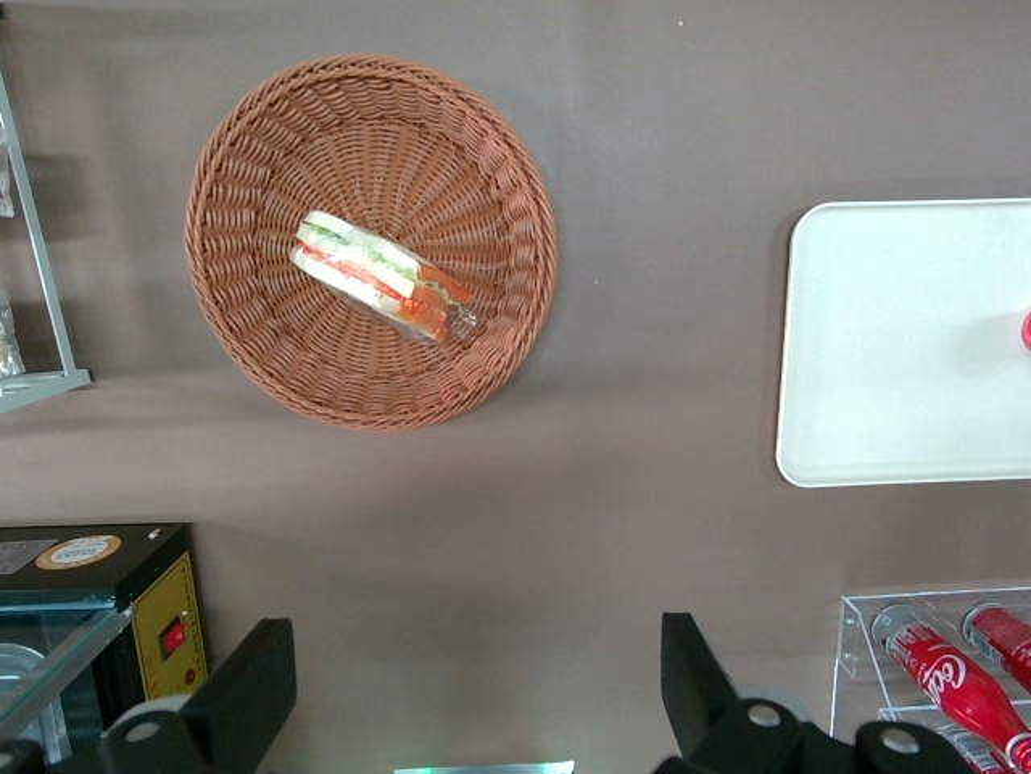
Side to side, the width of the basket is about 29.3 cm.
The tray at 907,366 is at a depth of 58.3 cm.
Along the camera's viewing axis, the basket is 52.1 cm out.
